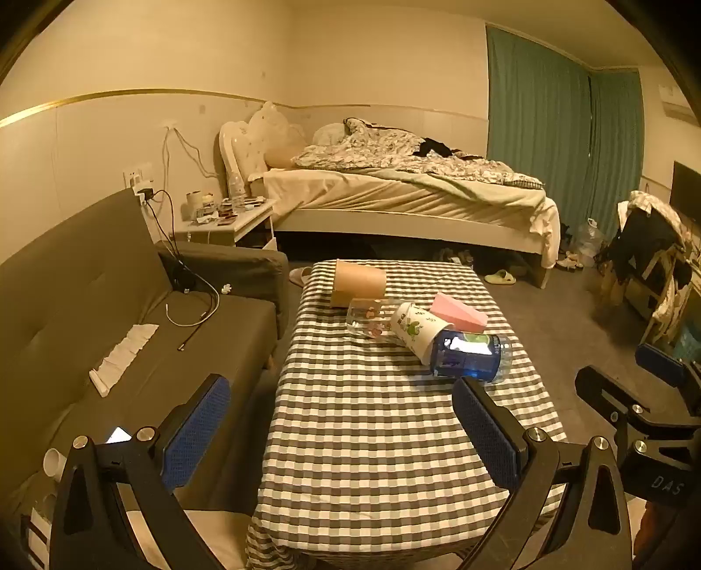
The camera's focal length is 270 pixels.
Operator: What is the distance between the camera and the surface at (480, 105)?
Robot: Estimated at 2055 mm.
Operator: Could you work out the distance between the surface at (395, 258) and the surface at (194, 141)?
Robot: Approximately 1426 mm.
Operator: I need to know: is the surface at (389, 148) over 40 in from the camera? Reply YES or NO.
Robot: YES.
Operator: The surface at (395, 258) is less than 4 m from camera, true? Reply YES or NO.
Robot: YES.
